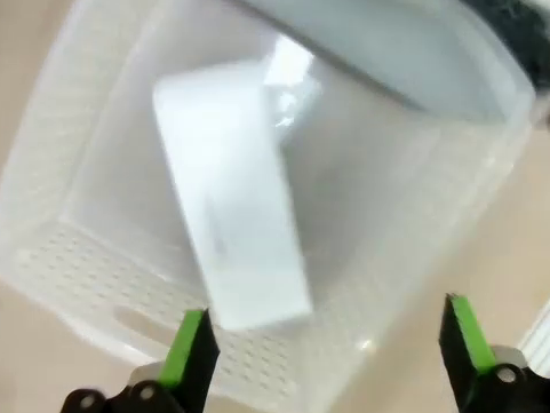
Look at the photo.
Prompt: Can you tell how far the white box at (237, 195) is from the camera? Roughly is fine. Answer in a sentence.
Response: From the viewpoint of this photo, the white box at (237, 195) is 19 cm away.

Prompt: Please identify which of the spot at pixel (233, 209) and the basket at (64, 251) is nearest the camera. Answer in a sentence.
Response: In this photo, of the spot at pixel (233, 209) and the basket at (64, 251), the one closer to the camera is the spot at pixel (233, 209).

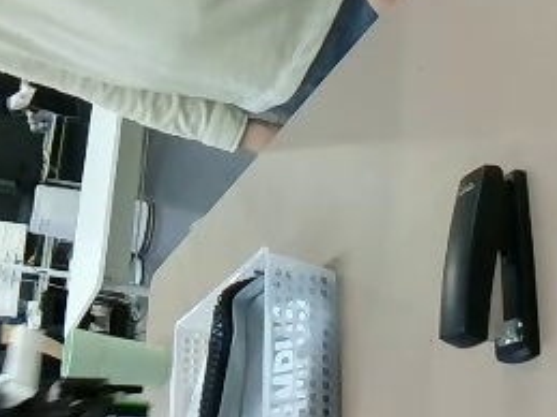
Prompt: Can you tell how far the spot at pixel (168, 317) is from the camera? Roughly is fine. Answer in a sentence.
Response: From the viewpoint of this photo, the spot at pixel (168, 317) is 125 cm away.

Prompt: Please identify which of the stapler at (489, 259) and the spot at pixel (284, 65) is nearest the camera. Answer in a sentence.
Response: In this photo, of the stapler at (489, 259) and the spot at pixel (284, 65), the one closer to the camera is the stapler at (489, 259).

